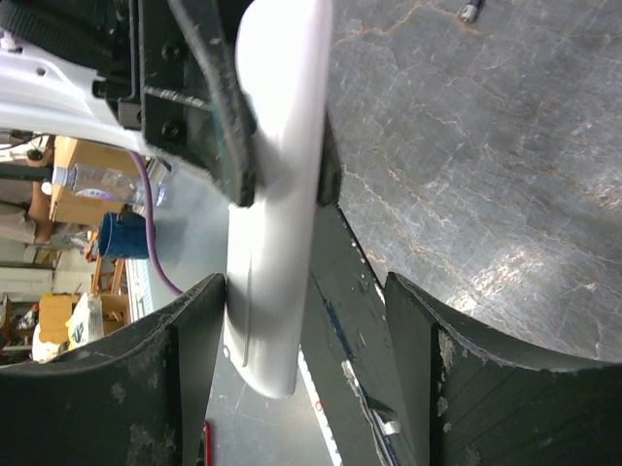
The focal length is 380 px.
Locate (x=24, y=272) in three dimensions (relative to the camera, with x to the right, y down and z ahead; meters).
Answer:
(-3.735, 0.509, 4.932)

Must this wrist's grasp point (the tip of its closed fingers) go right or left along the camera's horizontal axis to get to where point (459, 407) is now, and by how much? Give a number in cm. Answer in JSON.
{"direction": "right", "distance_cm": 3.2}

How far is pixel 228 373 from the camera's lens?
483 millimetres

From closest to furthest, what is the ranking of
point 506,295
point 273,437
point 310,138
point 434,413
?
point 434,413 → point 310,138 → point 506,295 → point 273,437

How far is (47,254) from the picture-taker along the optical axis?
524.7 cm

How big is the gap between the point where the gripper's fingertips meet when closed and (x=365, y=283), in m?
0.196

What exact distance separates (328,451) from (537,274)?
238mm

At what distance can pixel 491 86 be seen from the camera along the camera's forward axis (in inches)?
10.71

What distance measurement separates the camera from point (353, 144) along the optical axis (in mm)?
372

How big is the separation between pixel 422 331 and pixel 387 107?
28.8 cm

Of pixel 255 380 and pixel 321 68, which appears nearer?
pixel 321 68

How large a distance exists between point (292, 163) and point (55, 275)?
6.113m

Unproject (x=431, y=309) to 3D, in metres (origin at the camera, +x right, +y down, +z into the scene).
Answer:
(0.033, 0.020, 0.103)

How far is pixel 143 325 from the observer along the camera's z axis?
0.092m

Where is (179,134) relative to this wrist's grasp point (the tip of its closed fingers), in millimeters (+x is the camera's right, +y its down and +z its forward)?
(-52, -60, 9)

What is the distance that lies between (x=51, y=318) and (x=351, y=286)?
3.768m

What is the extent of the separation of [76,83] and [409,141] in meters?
0.254

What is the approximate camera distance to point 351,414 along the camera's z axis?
0.327 m

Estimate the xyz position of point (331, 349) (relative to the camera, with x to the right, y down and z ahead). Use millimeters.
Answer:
(21, 109, 354)

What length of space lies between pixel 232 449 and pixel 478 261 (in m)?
0.373

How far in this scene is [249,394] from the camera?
445mm

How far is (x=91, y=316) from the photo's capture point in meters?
2.449

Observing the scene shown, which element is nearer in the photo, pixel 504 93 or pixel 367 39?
pixel 504 93

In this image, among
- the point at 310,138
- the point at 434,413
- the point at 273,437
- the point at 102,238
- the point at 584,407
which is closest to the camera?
the point at 584,407

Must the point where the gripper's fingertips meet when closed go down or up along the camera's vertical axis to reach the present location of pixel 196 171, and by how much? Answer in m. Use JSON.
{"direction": "up", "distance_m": 0.039}

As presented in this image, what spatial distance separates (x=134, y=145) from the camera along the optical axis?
35.6 centimetres

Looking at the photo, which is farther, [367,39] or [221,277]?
[367,39]
